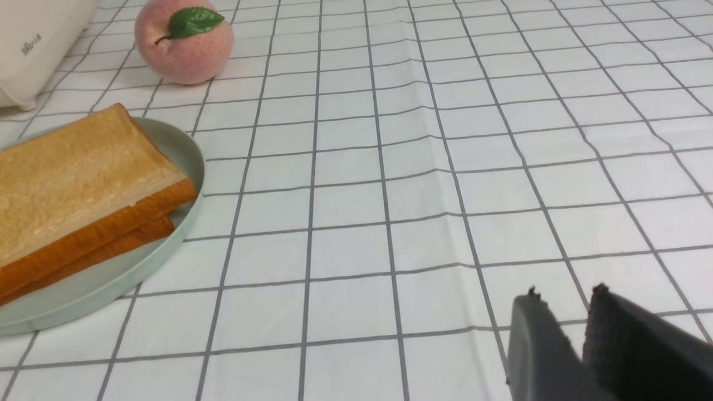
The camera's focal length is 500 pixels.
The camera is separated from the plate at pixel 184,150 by 36.8 cm.
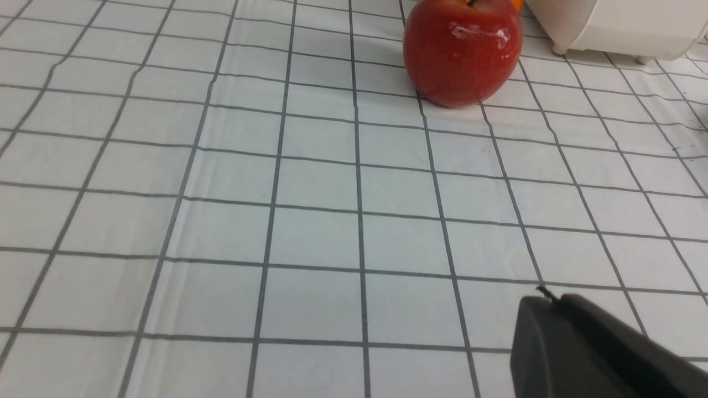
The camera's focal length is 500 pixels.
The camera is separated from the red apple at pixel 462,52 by 31.6 cm.
